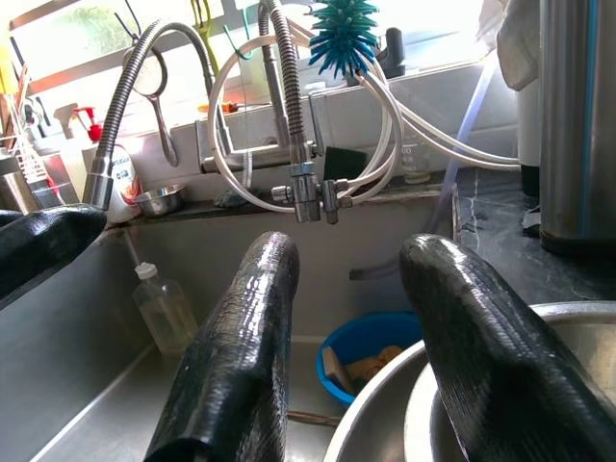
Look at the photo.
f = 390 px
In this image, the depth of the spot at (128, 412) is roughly 53.9cm.
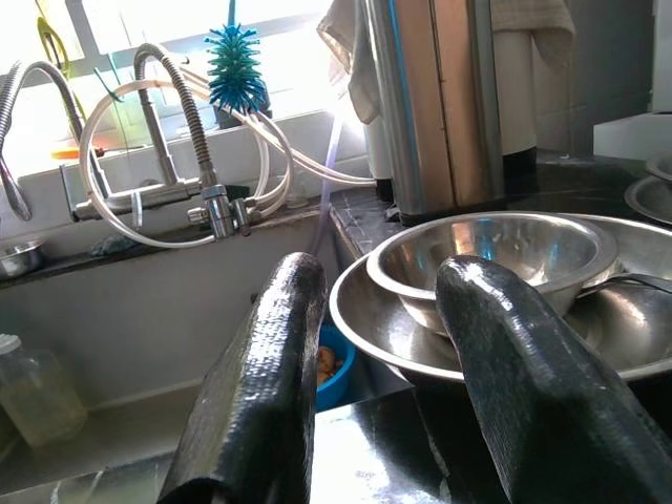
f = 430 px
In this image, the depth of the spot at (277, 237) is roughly 59.5cm.
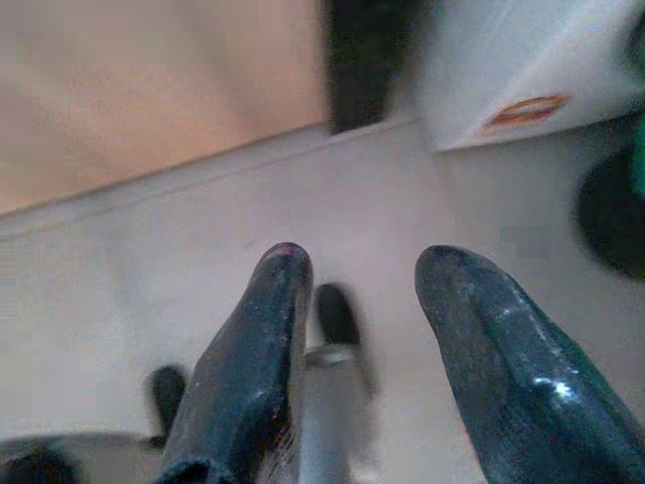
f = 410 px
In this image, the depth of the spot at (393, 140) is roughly 65.6cm.
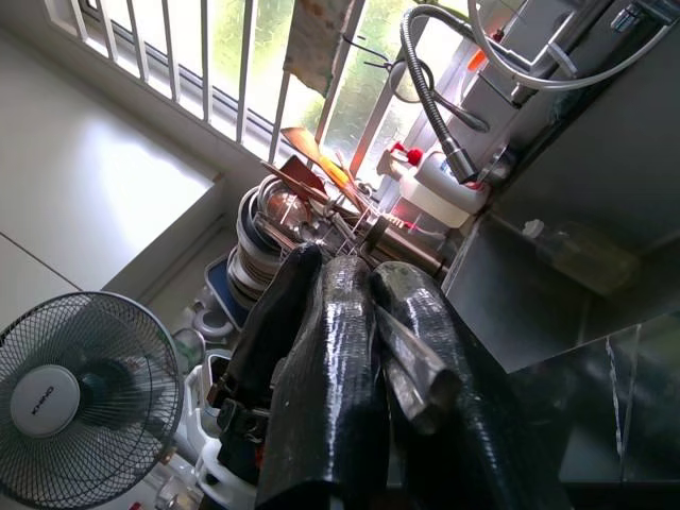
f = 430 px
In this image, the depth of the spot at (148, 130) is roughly 118.8cm.
